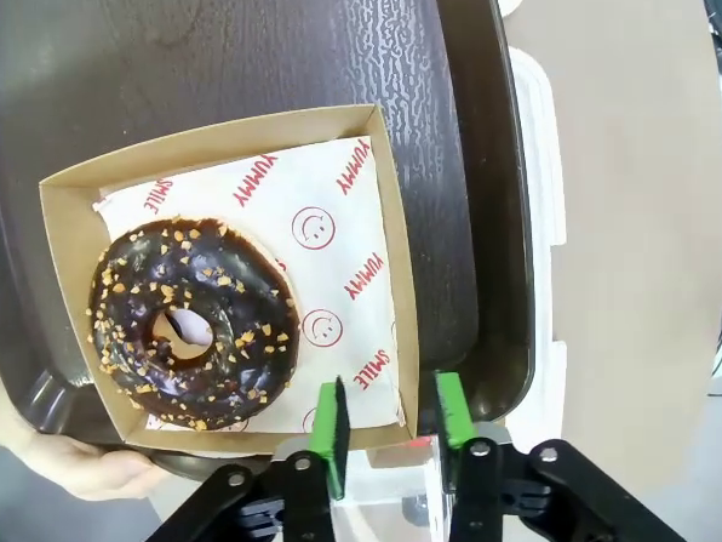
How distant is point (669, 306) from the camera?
1.334ft

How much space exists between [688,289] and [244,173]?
0.485 m

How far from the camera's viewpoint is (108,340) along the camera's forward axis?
0.157 m

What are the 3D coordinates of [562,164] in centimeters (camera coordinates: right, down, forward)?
(18.8, -9.9, 37.2)

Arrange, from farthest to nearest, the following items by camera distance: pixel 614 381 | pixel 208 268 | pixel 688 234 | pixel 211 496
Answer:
pixel 614 381 → pixel 688 234 → pixel 208 268 → pixel 211 496

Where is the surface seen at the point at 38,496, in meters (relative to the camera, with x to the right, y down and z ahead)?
(-1.839, 1.284, 1.779)

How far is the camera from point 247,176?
150 mm

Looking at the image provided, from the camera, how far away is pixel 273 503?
0.091 meters

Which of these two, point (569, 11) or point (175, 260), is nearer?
point (175, 260)

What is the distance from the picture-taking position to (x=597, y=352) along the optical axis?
0.424 metres

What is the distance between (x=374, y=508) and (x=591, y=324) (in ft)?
1.050

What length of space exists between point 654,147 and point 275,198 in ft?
1.314

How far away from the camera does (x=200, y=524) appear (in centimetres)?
8.0

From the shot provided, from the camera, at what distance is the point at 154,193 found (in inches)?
6.27

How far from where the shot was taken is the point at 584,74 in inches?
13.69

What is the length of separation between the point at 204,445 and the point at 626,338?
1.430 ft

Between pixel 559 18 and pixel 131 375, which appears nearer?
pixel 131 375
